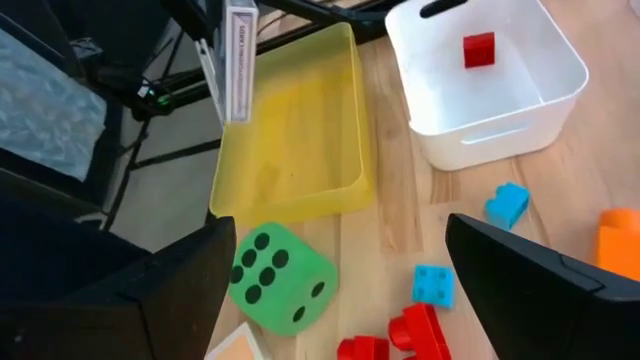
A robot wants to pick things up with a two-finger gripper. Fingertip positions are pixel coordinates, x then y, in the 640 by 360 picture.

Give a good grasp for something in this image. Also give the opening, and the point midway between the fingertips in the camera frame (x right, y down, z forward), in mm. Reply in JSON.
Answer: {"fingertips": [[482, 197], [531, 224]], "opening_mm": 46, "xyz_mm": [170, 30, 293]}

